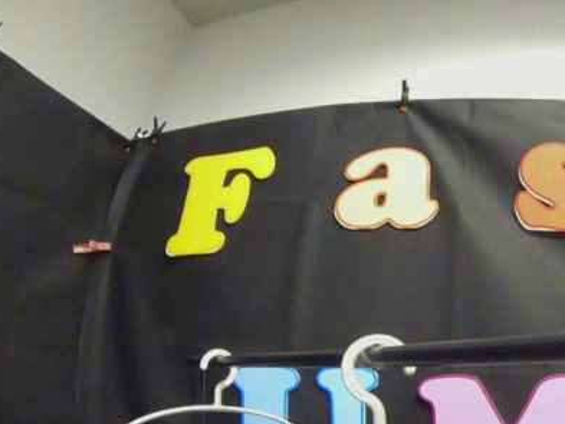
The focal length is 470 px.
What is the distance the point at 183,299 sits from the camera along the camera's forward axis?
1.094 metres

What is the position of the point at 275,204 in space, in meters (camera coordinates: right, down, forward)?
(-0.019, -0.020, 1.152)

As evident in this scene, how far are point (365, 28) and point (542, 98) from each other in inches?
28.14

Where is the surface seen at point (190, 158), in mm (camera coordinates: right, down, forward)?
(-272, -178, 1310)

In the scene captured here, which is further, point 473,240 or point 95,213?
point 95,213

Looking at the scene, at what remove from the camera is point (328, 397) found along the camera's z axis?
86.1 cm

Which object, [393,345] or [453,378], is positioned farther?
[453,378]

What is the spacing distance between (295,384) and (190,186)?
0.655m

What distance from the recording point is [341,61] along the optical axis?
4.841 feet

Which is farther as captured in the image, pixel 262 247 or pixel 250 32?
pixel 250 32

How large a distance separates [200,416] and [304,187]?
0.651 metres

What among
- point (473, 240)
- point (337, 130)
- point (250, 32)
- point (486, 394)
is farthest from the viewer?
point (250, 32)

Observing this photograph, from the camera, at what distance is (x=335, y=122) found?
1.253 m

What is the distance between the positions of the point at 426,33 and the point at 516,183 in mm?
825

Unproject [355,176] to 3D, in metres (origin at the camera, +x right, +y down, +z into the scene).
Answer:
(0.175, -0.099, 1.132)

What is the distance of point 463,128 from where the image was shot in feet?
3.688

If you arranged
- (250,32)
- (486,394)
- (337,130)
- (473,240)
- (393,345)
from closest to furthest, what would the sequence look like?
(393,345)
(486,394)
(473,240)
(337,130)
(250,32)

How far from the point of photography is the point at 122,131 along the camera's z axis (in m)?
1.479

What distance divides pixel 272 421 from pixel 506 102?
42.38 inches

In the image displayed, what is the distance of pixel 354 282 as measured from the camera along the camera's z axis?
984 millimetres

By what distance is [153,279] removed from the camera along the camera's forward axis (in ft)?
3.774

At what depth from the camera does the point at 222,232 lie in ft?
3.789

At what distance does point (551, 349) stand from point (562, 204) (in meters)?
0.859
